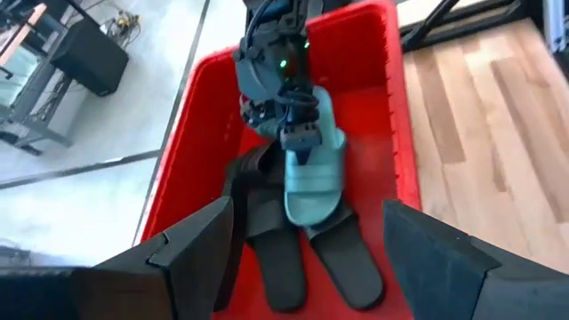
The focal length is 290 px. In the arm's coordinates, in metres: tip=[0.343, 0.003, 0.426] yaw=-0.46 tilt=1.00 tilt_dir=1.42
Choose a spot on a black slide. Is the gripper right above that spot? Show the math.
Black slide: at (334, 236)
Going straight down, the gripper lands at: (413, 315)
Gap right in the image ≈ -0.099 m
Gap up in the image ≈ 0.123 m
Image right, in the arm's axes = (cos(yaw), sin(yaw)) = (cos(-0.46), sin(-0.46)) = (0.896, -0.444)
Image up, in the arm's axes = (-sin(yaw), cos(yaw)) = (0.444, 0.896)
Move = gap right * image right + gap up * image up = -0.099 * (0.896, -0.444) + 0.123 * (0.444, 0.896) = (-0.034, 0.154) m
Goal = tip + move = (0.343, 0.003) + (-0.034, 0.154) = (0.309, 0.157) m
Distance to move = sqrt((-0.034)^2 + 0.154^2) = 0.158 m
Lined up (within 0.02 m)? 0.158 >= 0.02, so no
